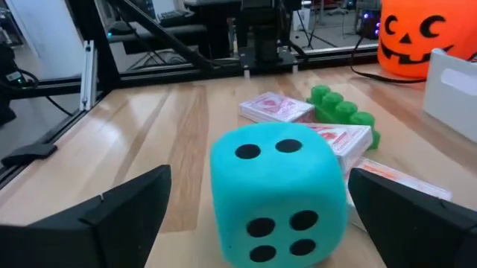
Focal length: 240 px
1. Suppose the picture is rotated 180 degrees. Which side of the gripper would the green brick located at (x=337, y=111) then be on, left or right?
left
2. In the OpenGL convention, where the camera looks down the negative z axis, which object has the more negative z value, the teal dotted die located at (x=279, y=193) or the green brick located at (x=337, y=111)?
the green brick
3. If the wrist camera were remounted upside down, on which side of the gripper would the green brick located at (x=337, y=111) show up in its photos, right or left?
left
